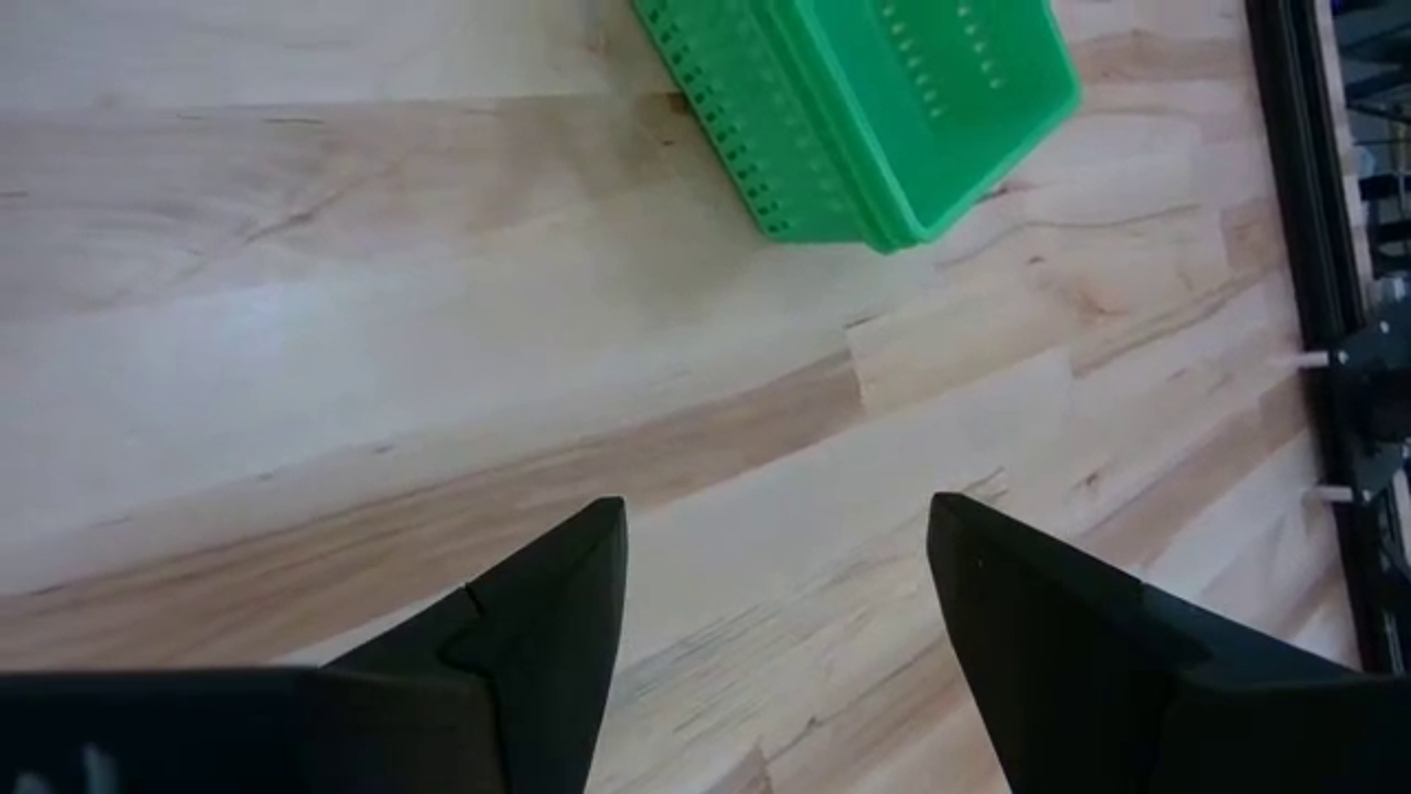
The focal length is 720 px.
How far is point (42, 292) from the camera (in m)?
0.152
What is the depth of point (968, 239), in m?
0.327
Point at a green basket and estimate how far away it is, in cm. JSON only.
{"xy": [922, 87], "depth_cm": 27.8}
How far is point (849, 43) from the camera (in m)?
0.276
